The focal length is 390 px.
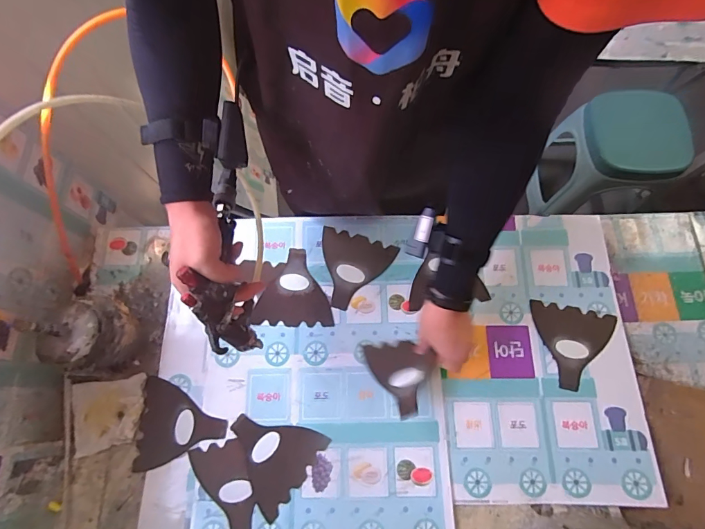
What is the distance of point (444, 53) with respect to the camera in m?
0.348

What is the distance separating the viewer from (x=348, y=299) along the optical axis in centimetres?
65.7

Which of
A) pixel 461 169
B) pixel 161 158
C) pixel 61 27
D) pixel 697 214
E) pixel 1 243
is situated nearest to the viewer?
pixel 161 158

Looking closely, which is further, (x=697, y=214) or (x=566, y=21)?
(x=697, y=214)

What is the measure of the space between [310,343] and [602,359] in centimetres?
46.7

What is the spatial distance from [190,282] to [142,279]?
1.051 feet

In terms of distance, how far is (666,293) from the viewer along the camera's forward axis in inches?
26.10

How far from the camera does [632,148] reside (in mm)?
1089

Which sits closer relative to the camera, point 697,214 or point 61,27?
point 61,27

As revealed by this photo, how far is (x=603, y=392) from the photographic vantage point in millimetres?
603

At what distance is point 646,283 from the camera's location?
66.6 centimetres

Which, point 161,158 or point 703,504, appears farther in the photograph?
point 703,504

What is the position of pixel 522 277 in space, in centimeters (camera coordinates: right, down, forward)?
(28.9, 2.2, 66.2)

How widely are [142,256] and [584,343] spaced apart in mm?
756

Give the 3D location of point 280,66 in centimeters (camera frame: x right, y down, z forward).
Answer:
(-6.9, -19.2, 37.8)

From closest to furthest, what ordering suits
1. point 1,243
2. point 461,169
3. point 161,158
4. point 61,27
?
point 161,158 → point 461,169 → point 1,243 → point 61,27

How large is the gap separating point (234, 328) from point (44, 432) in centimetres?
39.2

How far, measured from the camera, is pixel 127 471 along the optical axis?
588mm

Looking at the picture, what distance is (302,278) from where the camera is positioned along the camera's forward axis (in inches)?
26.15

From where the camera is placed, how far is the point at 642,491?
55.8 cm

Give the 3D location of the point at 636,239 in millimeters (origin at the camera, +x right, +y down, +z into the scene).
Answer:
(501, -45, 689)

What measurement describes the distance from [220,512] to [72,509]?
0.221m

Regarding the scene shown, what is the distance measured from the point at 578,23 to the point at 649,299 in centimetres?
55.4
